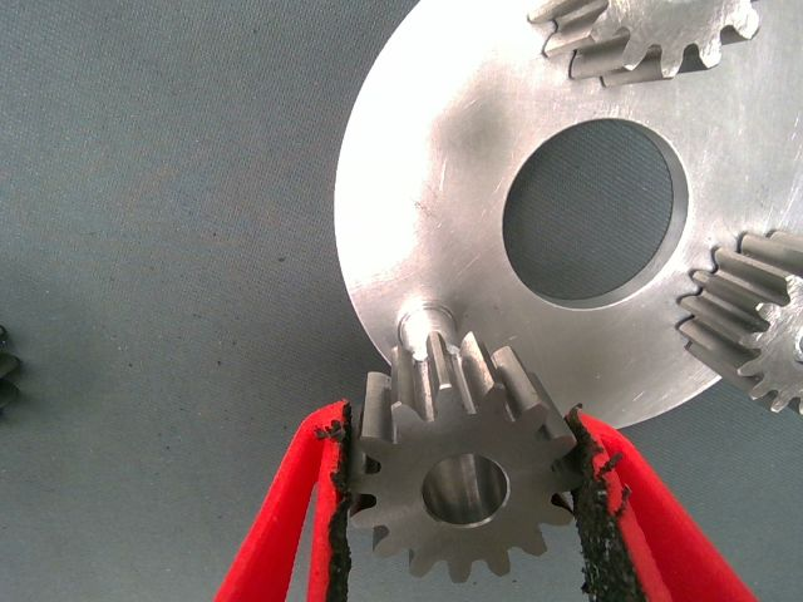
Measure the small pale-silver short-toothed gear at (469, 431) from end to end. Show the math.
True span ≈ 4.2 cm
Edge pixels: (449, 574), (482, 346)
Span in the image = sqrt((482 - 449)^2 + (574 - 346)^2) = 230 px
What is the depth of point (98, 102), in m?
0.117
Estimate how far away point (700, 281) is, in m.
0.135
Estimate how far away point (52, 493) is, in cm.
15.4
